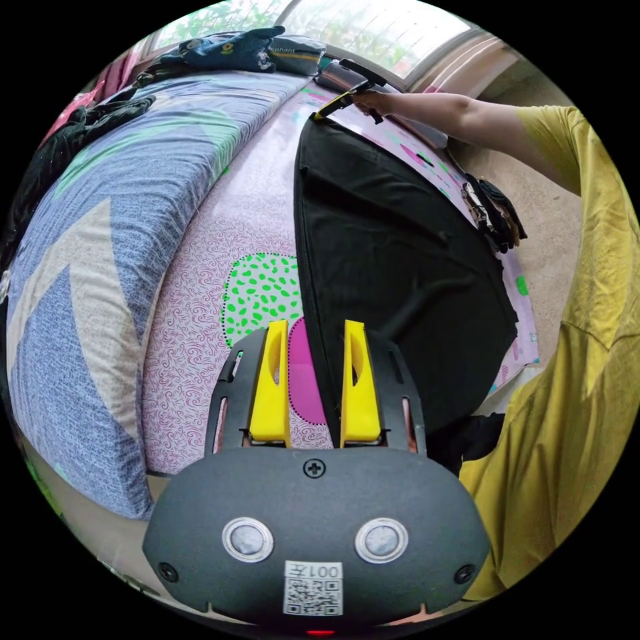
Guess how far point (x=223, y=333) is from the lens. 18.9cm
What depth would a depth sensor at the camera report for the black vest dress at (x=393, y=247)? 33.9cm
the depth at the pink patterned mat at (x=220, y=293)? 19.6cm
